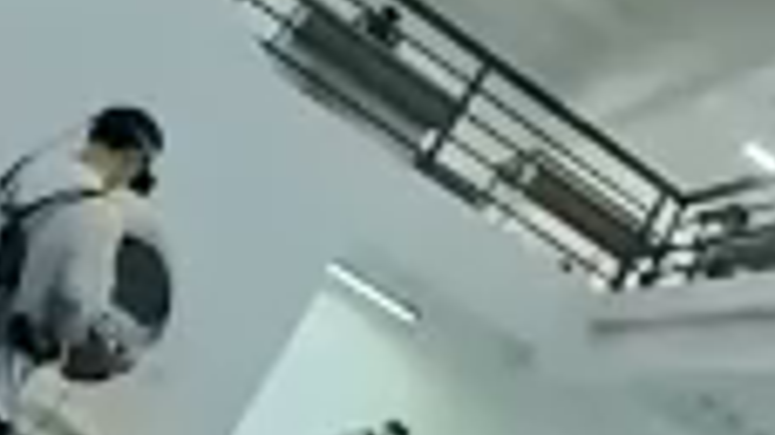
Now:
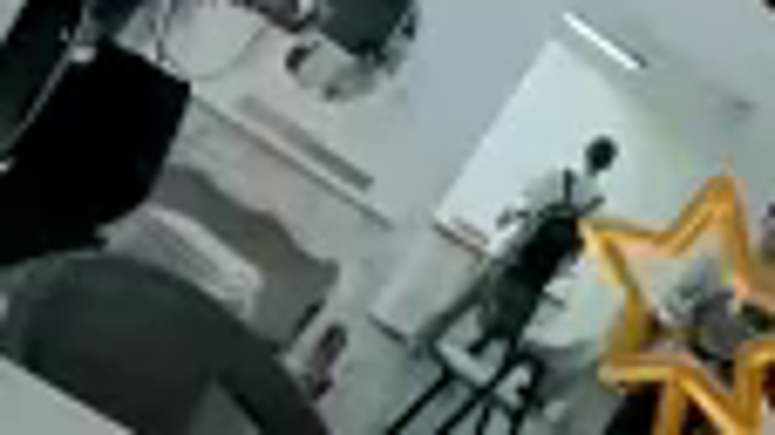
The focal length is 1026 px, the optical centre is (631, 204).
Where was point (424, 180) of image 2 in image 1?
out of view
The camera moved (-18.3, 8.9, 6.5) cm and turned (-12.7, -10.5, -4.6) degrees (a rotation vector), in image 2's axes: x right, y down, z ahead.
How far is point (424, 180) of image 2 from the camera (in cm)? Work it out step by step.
Match in image 1: out of view, so can't triangulate
Estimated depth ≈ 377.3 cm
